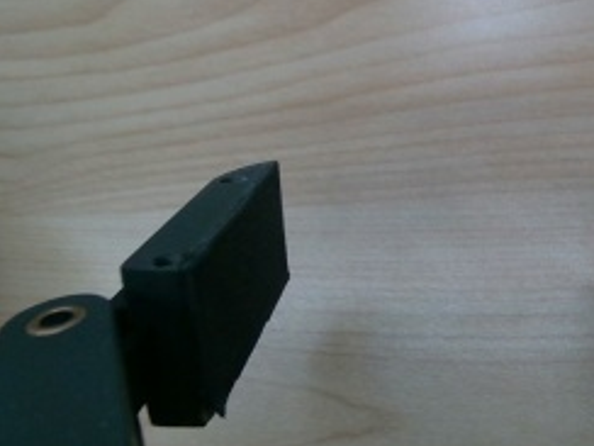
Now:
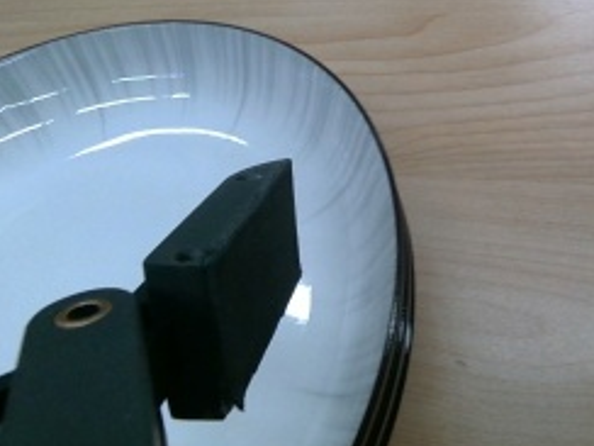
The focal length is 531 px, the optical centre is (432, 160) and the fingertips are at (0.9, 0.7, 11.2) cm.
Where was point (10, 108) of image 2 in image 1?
out of view
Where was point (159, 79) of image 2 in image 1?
out of view
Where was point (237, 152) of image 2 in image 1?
out of view
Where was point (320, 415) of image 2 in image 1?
out of view
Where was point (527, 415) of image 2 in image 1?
out of view
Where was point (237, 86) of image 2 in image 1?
out of view
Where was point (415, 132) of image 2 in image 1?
[58, 154]
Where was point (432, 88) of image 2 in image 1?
[94, 93]
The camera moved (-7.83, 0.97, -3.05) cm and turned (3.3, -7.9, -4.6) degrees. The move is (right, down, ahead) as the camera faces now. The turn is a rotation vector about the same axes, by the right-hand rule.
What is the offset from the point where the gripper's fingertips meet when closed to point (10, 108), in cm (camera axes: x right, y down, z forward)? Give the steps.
In image 1: out of view, so can't triangulate
Estimated depth ≈ 17.4 cm
Right of the camera ≈ -14.0 cm
Down from the camera ≈ -1.7 cm
From the fingertips = (right, down, depth) - fingertips = (-14.0, -1.7, 17.4) - (0.9, 0.7, 11.2) = (-14.9, -2.4, 6.2) cm
Between the fingers? no
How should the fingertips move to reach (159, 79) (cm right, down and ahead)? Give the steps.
In image 1: out of view, so can't triangulate
Estimated depth ≈ 18.0 cm
Right of the camera = (x - centre x) · depth / focal length = (159 - 432) · 18.0 / 531 = -9.3 cm
Down from the camera = (y - centre y) · depth / focal length = (79 - 160) · 18.0 / 531 = -2.7 cm
From the fingertips = (right, down, depth) - fingertips = (-9.3, -2.7, 18.0) - (0.9, 0.7, 11.2) = (-10.2, -3.4, 6.8) cm
Between the fingers? no
